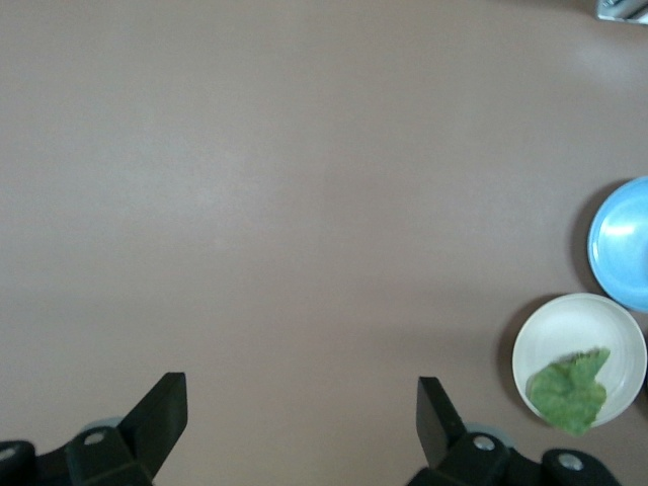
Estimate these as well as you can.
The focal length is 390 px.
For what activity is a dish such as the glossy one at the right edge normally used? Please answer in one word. Dining
Guess how far the lettuce seen at (570, 389) is from the lens. 57.7 centimetres.
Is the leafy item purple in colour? No, it is green.
How far into the scene is point (383, 47), counting from the camera? 57.1 centimetres.
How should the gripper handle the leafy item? It should grasp the leaf gently, using light pressure to avoid tearing or crushing it.
Estimate the distance from the camera to the blue plate seen at (624, 244). 57.9 centimetres.
